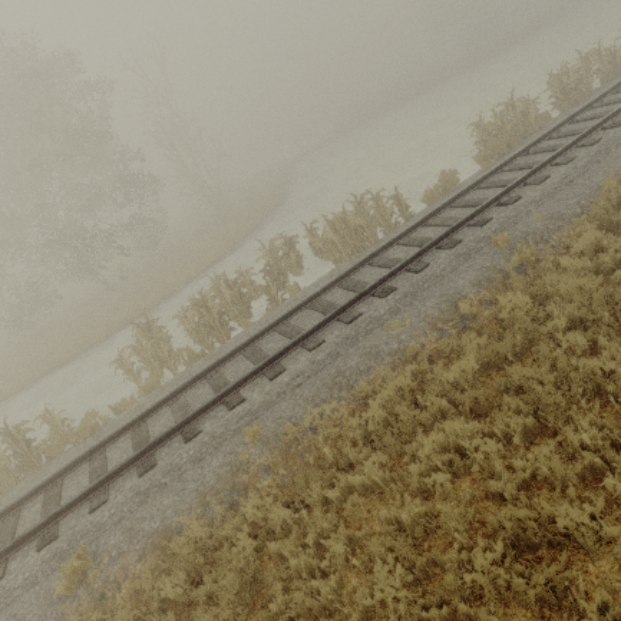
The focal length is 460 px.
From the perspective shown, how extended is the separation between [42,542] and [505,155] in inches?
631

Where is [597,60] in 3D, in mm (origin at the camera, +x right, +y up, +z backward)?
(10822, 9481, -17852)

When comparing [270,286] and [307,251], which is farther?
[307,251]

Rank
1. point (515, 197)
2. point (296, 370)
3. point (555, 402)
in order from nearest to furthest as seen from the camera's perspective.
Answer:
point (555, 402) → point (296, 370) → point (515, 197)

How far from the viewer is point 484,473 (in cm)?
601

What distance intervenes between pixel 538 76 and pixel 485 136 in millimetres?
15097

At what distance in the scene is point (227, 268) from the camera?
22554 millimetres

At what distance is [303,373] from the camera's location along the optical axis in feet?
29.2

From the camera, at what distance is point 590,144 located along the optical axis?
1181 cm

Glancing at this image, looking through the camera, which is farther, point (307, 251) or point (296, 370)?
point (307, 251)

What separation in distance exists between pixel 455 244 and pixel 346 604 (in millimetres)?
7628

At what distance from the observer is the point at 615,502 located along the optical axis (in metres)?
5.01

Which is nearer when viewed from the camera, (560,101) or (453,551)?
(453,551)

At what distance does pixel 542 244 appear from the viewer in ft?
30.8

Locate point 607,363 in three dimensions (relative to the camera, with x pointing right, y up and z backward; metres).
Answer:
(3.72, -0.66, -6.00)

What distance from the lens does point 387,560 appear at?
16.7ft

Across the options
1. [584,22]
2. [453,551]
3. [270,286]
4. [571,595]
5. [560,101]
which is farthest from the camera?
[584,22]

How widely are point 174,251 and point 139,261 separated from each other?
21.4 feet

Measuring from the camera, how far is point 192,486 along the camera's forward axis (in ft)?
24.9

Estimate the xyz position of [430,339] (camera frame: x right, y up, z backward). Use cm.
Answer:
(215, -51, -842)

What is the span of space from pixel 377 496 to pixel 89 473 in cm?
614

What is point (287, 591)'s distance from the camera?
19.1 ft
